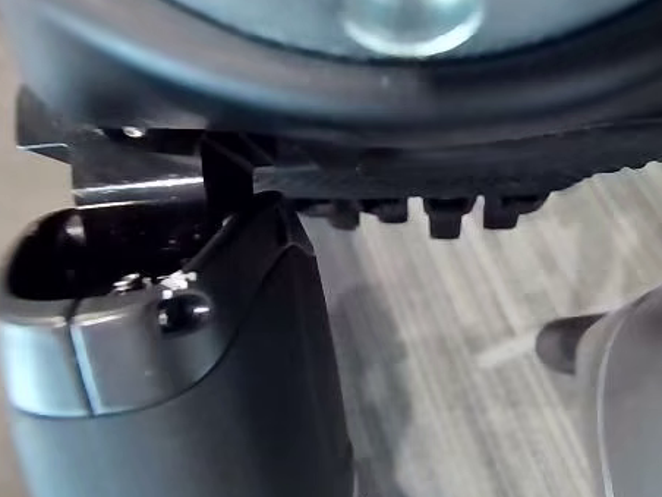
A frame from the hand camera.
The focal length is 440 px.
Query: need distance the point at x=457, y=447 to the point at x=612, y=134
Report lengths in inches. Just the number.
Result: 22.8
Query: What's the camera-distance offset of the point at x=500, y=249 beyond the point at x=612, y=134 (inches)? Just the number.
Result: 19.9
Query: What depth would a depth sensor at the camera report for the point at x=378, y=252 (inches)? Just the number.
Result: 25.4
Query: From the camera, how far is the point at x=311, y=477 (inches)? Just the number.
Result: 2.7
Query: Which object lies further away from the lens, the point at x=312, y=144 or the point at x=457, y=447?
Result: point at x=457, y=447
Query: Compute the depth of the point at x=350, y=148 in camera coordinates. Report lengths in inches. Just the number.
Result: 2.6
